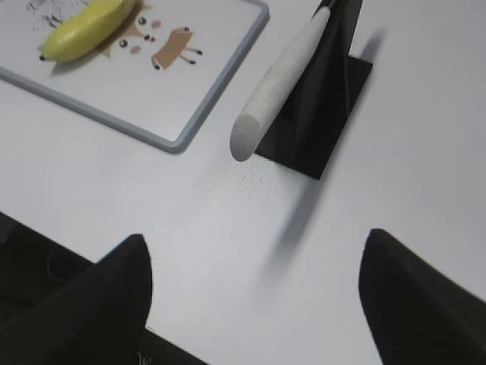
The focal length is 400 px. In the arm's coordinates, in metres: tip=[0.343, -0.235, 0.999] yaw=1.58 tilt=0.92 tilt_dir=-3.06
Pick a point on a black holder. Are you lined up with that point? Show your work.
Black holder: pixel (301, 138)
Going straight down, the gripper lands at: (281, 344)
Error right in the picture ≈ 0.028 m
Error up in the picture ≈ 0.175 m
Picture right, in the arm's axes = (cos(yaw), sin(yaw)) = (cos(1.58), sin(1.58)) = (-0.009, 1.000)
Picture up, in the arm's axes = (-sin(yaw), cos(yaw)) = (-1.000, -0.009)
Move = error right × picture right + error up × picture up = 0.028 × (-0.009, 1.000) + 0.175 × (-1.000, -0.009) = (-0.175, 0.026) m
Goal = tip + move = (0.343, -0.235) + (-0.175, 0.026) = (0.168, -0.209) m
Distance to move = √((-0.175)² + 0.026²) = 0.177 m
Lined up (within 0.02 m)? 0.177 ≥ 0.02, so no
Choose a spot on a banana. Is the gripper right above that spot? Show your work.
Banana: pixel (82, 32)
Going straight down, the gripper lands at: (281, 344)
Error right in the picture ≈ -0.196 m
Error up in the picture ≈ 0.308 m
Picture right, in the arm's axes = (cos(yaw), sin(yaw)) = (cos(1.58), sin(1.58)) = (-0.009, 1.000)
Picture up, in the arm's axes = (-sin(yaw), cos(yaw)) = (-1.000, -0.009)
Move = error right × picture right + error up × picture up = -0.196 × (-0.009, 1.000) + 0.308 × (-1.000, -0.009) = (-0.306, -0.199) m
Goal = tip + move = (0.343, -0.235) + (-0.306, -0.199) = (0.037, -0.434) m
Distance to move = √((-0.306)² + (-0.199)²) = 0.365 m
Lined up (within 0.02 m)? 0.365 ≥ 0.02, so no
